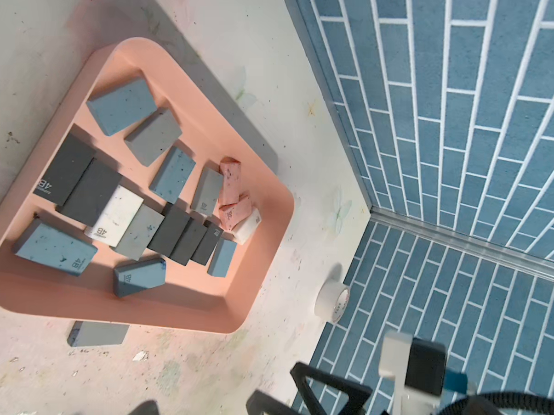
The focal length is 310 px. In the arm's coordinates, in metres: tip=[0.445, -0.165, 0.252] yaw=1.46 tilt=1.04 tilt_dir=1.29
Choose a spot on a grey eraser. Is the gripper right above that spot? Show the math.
Grey eraser: pixel (152, 138)
Going straight down, the gripper lands at: (11, 211)
Error right in the picture ≈ 0.106 m
Error up in the picture ≈ 0.006 m
Picture right, in the arm's axes = (cos(yaw), sin(yaw)) = (cos(1.46), sin(1.46)) = (0.111, 0.994)
Picture up, in the arm's axes = (-sin(yaw), cos(yaw)) = (-0.994, 0.111)
Move = error right × picture right + error up × picture up = 0.106 × (0.111, 0.994) + 0.006 × (-0.994, 0.111) = (0.006, 0.106) m
New position = tip + move = (0.445, -0.165) + (0.006, 0.106) = (0.451, -0.059) m
Distance to move = √(0.006² + 0.106²) = 0.106 m
Lined up (within 0.02 m)? 0.106 ≥ 0.02, so no
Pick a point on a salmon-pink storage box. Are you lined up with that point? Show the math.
Salmon-pink storage box: pixel (204, 303)
Going straight down, the gripper lands at: (11, 211)
Error right in the picture ≈ 0.119 m
Error up in the picture ≈ -0.199 m
Picture right, in the arm's axes = (cos(yaw), sin(yaw)) = (cos(1.46), sin(1.46)) = (0.111, 0.994)
Picture up, in the arm's axes = (-sin(yaw), cos(yaw)) = (-0.994, 0.111)
Move = error right × picture right + error up × picture up = 0.119 × (0.111, 0.994) + (-0.199) × (-0.994, 0.111) = (0.211, 0.096) m
New position = tip + move = (0.445, -0.165) + (0.211, 0.096) = (0.656, -0.069) m
Distance to move = √(0.211² + 0.096²) = 0.232 m
Lined up (within 0.02 m)? 0.232 ≥ 0.02, so no
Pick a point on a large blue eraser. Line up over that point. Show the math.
Large blue eraser: pixel (127, 103)
Going straight down, the gripper lands at: (11, 211)
Error right in the picture ≈ 0.095 m
Error up in the picture ≈ 0.035 m
Picture right, in the arm's axes = (cos(yaw), sin(yaw)) = (cos(1.46), sin(1.46)) = (0.111, 0.994)
Picture up, in the arm's axes = (-sin(yaw), cos(yaw)) = (-0.994, 0.111)
Move = error right × picture right + error up × picture up = 0.095 × (0.111, 0.994) + 0.035 × (-0.994, 0.111) = (-0.024, 0.098) m
New position = tip + move = (0.445, -0.165) + (-0.024, 0.098) = (0.421, -0.067) m
Distance to move = √((-0.024)² + 0.098²) = 0.101 m
Lined up already (within 0.02 m)? 0.101 ≥ 0.02, so no
